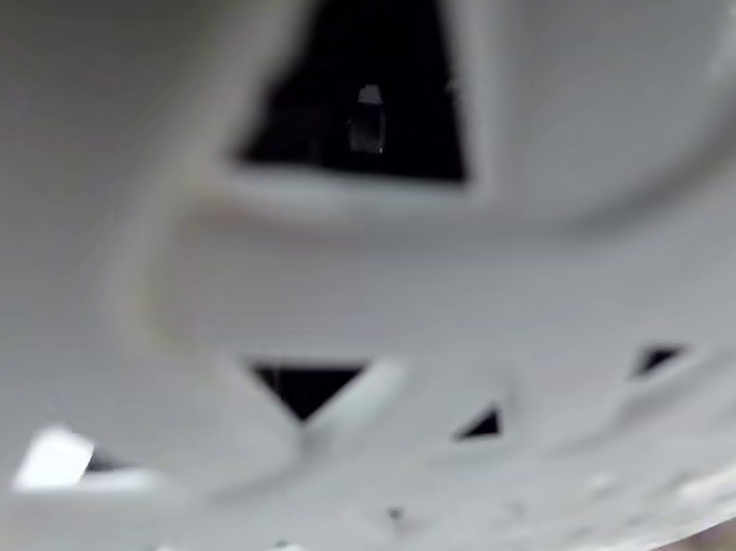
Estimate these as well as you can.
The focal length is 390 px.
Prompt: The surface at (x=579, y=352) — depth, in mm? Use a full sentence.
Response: Measured from the camera, the surface at (x=579, y=352) is 61 mm away.

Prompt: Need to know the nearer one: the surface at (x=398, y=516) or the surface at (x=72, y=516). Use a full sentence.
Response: Looking at the surface at (x=398, y=516) and the surface at (x=72, y=516), the camera sits closer to the surface at (x=72, y=516).

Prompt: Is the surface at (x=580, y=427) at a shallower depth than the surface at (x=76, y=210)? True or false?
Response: False

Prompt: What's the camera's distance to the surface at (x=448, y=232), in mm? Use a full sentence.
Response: The surface at (x=448, y=232) appears at a camera distance of 47 mm.

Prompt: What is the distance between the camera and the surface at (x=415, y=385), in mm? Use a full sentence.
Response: From where the picture was taken, the surface at (x=415, y=385) is about 64 mm away.

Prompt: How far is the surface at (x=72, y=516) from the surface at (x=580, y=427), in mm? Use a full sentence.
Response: The real-world distance between the surface at (x=72, y=516) and the surface at (x=580, y=427) is approximately 113 mm.

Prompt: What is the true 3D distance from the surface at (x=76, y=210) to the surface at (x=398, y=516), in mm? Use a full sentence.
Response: The surface at (x=76, y=210) and the surface at (x=398, y=516) sit about 94 mm from each other.

